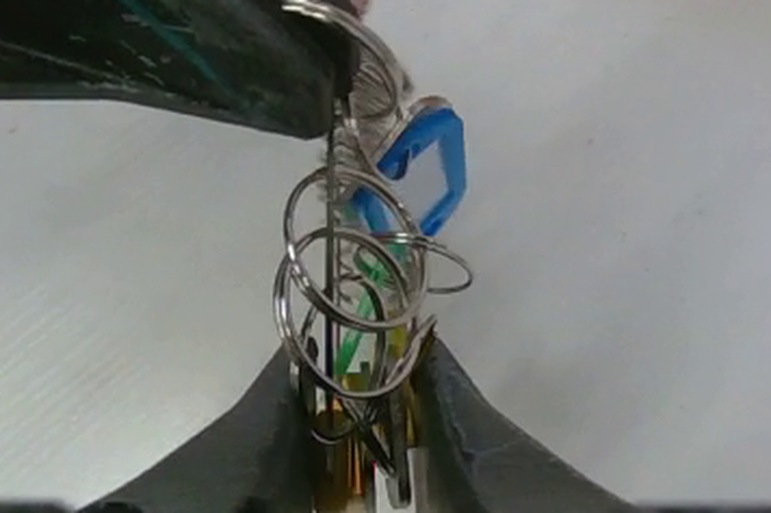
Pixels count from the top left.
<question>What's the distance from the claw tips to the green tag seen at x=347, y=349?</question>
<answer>~2.8 centimeters</answer>
